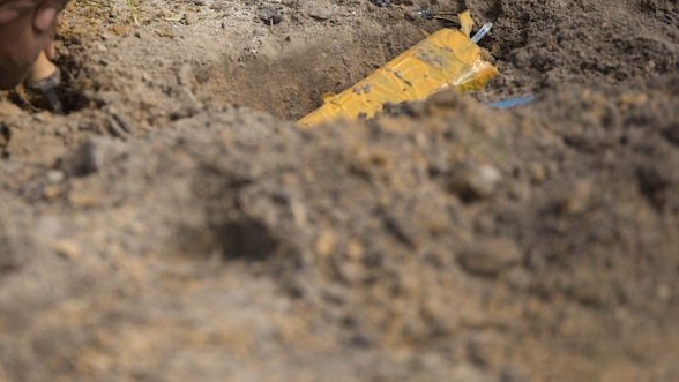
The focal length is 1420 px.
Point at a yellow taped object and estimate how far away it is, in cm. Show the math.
Pixel: (413, 76)
Endpoints: (298, 125), (484, 49)
Span in pixels = √((484 − 298)² + (125 − 49)²) = 201 px
Real span ≈ 16.7 cm
Depth = focal length × real span ÷ span in pixels = 1420 × 16.7 ÷ 201 = 118.0 cm
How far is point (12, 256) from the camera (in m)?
0.884
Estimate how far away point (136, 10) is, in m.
1.277
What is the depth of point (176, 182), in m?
0.932
